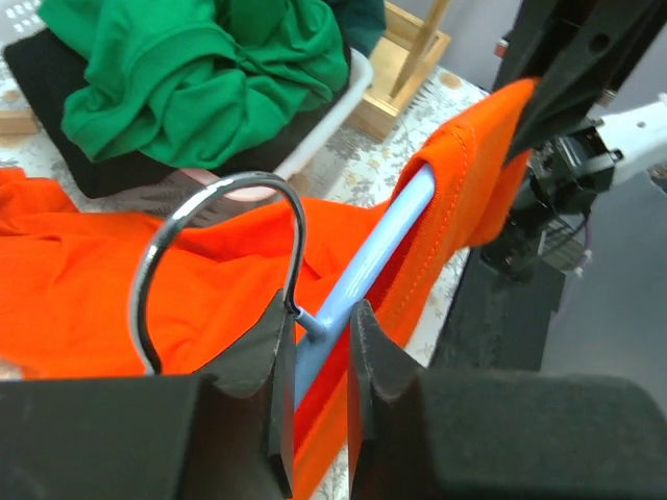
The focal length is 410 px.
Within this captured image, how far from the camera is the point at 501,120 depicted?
0.615 ft

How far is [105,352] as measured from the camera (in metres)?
0.332

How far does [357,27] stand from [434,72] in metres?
0.215

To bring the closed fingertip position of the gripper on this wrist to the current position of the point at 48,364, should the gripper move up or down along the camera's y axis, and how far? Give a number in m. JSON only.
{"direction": "down", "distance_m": 0.068}

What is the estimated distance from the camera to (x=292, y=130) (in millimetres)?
398

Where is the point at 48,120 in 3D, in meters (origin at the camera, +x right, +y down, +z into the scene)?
(-0.253, -0.122, 0.369)

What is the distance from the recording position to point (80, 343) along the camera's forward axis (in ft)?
1.081

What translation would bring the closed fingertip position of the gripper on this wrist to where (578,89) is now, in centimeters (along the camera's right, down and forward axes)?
(13.7, -10.6, 6.7)

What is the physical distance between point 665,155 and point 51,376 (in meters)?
0.619

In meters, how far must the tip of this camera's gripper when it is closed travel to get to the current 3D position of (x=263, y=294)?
0.231

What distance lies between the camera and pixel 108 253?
0.373 metres

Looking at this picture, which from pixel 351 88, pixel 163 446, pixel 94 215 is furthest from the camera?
pixel 351 88

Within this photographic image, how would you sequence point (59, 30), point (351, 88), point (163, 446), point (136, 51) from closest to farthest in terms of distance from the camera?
point (163, 446), point (136, 51), point (59, 30), point (351, 88)

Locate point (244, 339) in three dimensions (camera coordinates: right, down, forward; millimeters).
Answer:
(-20, 21, 99)

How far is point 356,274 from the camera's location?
0.471ft

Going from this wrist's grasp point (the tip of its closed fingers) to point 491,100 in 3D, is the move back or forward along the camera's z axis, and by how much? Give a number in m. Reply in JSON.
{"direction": "forward", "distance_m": 0.041}

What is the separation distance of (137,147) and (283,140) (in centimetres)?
12.7

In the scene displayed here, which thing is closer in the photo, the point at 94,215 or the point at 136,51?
the point at 136,51

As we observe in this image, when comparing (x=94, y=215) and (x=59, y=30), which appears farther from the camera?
(x=94, y=215)

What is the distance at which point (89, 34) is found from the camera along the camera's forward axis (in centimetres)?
33.3

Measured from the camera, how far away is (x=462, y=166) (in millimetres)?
163

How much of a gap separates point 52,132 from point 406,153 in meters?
0.421

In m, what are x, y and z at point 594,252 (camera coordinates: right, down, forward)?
(0.381, -0.002, 0.572)

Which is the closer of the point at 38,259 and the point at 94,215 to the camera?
the point at 38,259

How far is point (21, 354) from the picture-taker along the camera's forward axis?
1.032ft

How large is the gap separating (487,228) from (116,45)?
30.4 centimetres
